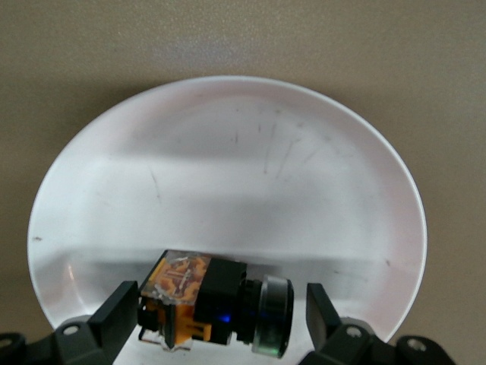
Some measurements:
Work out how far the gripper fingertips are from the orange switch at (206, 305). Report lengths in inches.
about 1.6 in
